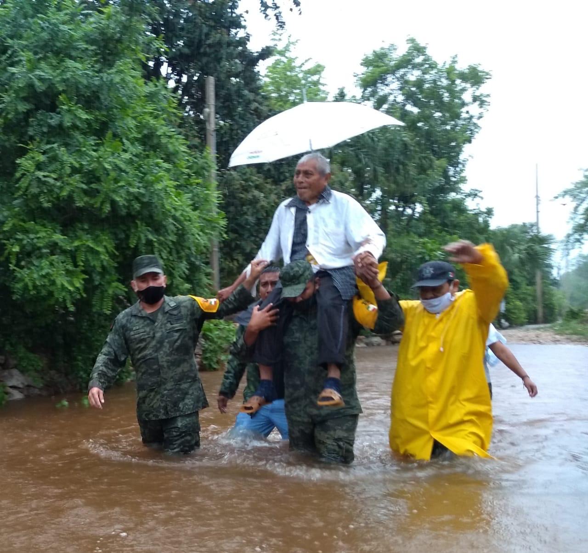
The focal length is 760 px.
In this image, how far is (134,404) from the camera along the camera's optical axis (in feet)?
30.6

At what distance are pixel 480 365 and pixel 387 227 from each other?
2062 centimetres

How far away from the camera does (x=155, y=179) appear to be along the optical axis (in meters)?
8.88

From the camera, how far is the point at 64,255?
334 inches

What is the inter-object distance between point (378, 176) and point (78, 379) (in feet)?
48.9

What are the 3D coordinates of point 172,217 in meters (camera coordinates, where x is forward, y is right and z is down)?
(9.35, -1.49, -0.73)

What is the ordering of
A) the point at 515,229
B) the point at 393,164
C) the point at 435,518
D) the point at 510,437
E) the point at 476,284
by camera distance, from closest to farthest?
the point at 435,518 < the point at 476,284 < the point at 510,437 < the point at 393,164 < the point at 515,229

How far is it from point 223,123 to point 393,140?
291 inches

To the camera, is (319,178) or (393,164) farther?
(393,164)

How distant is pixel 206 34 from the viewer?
18.0 m

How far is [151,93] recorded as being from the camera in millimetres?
10297

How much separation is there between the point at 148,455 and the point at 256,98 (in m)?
14.5

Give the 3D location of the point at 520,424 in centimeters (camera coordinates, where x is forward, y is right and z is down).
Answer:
(816, 243, 159)

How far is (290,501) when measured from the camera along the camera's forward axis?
15.0 ft

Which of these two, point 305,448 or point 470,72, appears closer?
point 305,448

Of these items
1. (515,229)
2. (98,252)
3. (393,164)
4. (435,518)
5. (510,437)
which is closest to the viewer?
(435,518)

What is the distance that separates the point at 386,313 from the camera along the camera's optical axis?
5.09 metres

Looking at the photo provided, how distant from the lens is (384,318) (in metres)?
5.12

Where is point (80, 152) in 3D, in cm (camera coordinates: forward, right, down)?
(864, -242, -141)

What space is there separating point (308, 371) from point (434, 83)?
26.4 m

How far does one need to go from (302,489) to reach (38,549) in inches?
67.3

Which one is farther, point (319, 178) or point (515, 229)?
point (515, 229)

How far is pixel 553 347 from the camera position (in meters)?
21.4
